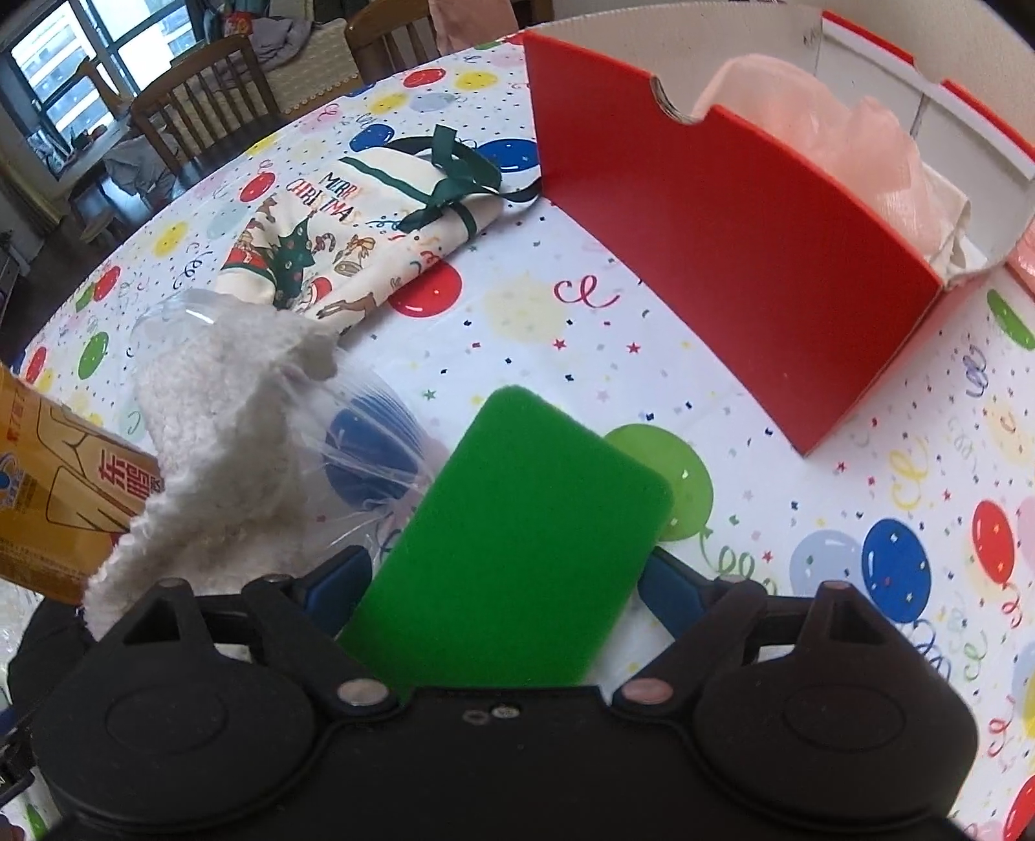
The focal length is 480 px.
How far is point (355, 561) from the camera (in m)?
0.13
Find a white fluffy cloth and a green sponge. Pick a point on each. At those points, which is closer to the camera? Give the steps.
White fluffy cloth: pixel (219, 440), depth ~ 9.5 cm
Green sponge: pixel (517, 537), depth ~ 13.2 cm
Compare the depths: 9.5 < 13.2
Answer: white fluffy cloth
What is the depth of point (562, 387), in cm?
19.9
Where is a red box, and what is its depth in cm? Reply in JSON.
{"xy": [743, 246], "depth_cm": 14.0}
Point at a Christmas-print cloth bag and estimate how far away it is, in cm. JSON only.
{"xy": [349, 233], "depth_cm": 23.1}
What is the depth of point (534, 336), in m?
0.21
